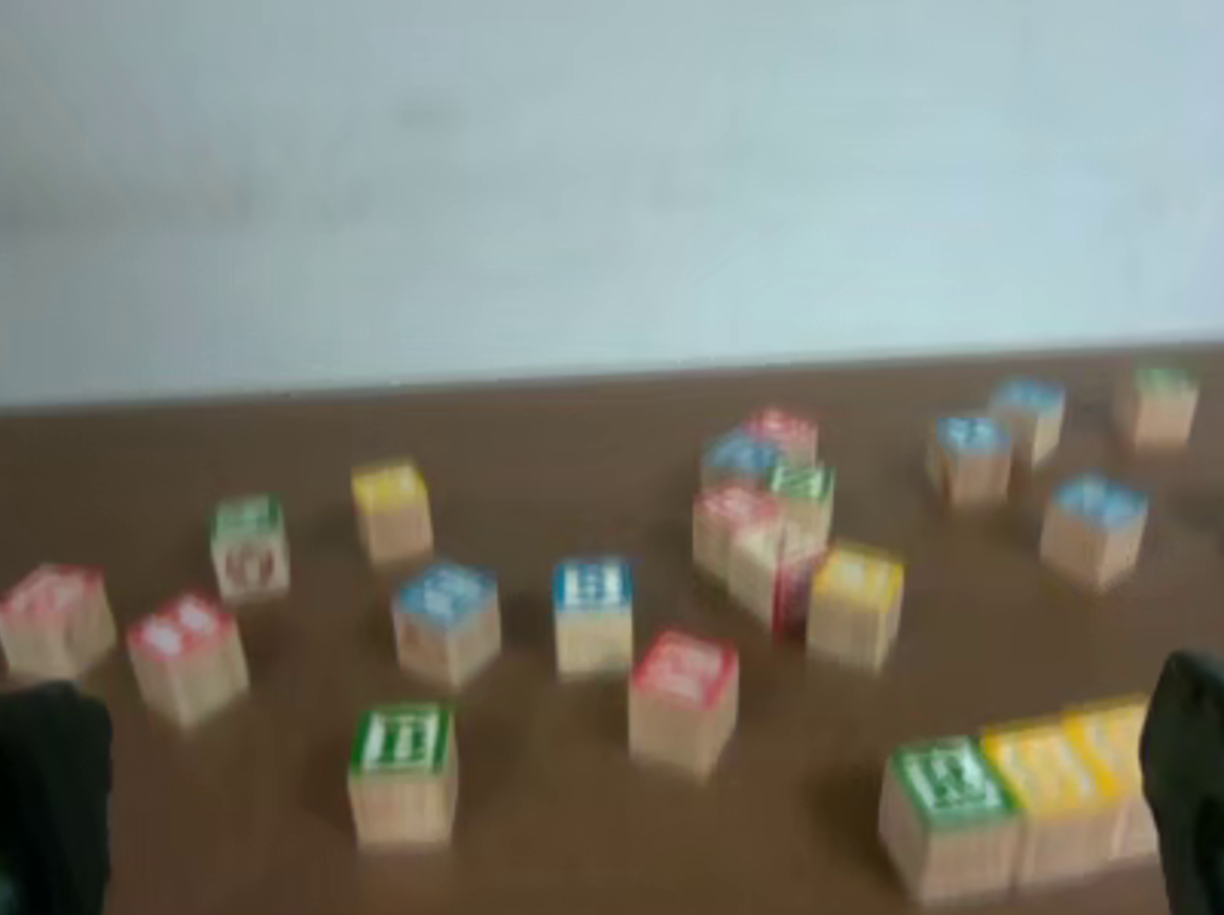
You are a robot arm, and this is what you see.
What's the camera depth reading for the yellow-faced cube at x=856, y=584?
About 0.385 m

Report the depth value at the blue-faced cube at x=444, y=608.
About 0.381 m

gripper aperture needed for the blue-faced cube at x=444, y=608?
About 0.040 m

Does the yellow-faced cube at x=856, y=584 measure less than 0.01 m from side to side? Answer yes or no.
No

